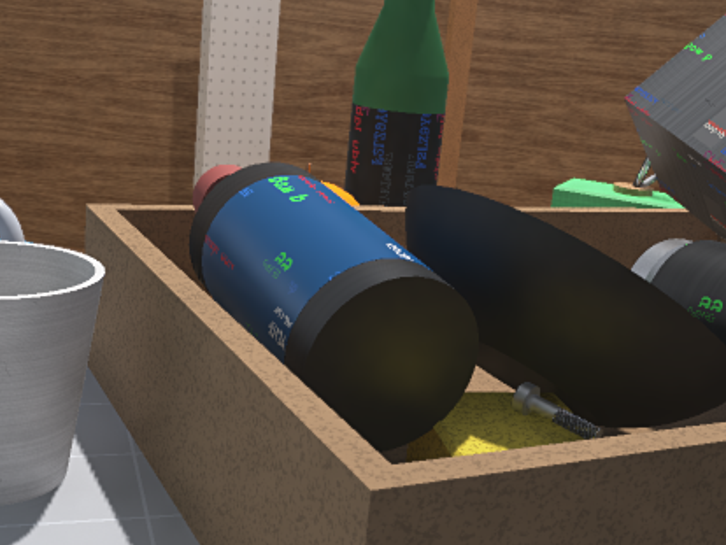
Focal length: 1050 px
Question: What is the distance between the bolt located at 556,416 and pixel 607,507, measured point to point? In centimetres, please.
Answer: Roughly 9.1 centimeters.

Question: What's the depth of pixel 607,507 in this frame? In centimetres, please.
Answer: Approximately 27.0 centimeters.

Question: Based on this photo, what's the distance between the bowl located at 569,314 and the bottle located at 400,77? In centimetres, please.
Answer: They're about 32.2 centimeters apart.

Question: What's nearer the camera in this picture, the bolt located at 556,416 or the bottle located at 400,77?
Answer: The bolt sits closer.

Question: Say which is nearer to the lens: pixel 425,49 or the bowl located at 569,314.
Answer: The bowl located at 569,314 is in front.

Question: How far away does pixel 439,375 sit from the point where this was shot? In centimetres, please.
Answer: That's 35.3 centimeters.

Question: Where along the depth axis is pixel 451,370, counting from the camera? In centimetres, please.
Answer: Roughly 35.4 centimeters from the viewpoint.

